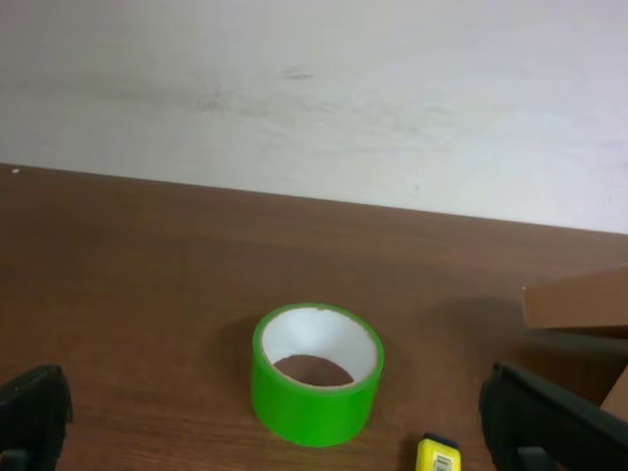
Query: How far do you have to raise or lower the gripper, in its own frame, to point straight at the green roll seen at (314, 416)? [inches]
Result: Down 5.6 in
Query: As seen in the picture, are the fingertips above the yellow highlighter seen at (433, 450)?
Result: Yes
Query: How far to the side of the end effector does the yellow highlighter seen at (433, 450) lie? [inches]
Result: Right 3.7 in
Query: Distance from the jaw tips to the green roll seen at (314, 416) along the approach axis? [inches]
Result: ~4.5 in
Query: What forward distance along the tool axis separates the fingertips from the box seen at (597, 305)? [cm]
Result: ~17.9 cm
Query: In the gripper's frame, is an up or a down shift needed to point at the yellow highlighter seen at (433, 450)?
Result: Down
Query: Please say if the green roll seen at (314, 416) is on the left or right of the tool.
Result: Right
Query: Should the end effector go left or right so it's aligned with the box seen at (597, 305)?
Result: Right
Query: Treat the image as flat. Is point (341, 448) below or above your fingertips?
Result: Below
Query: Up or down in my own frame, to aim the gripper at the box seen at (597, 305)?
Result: Down
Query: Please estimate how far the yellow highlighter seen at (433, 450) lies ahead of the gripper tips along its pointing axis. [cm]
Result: ~10.8 cm
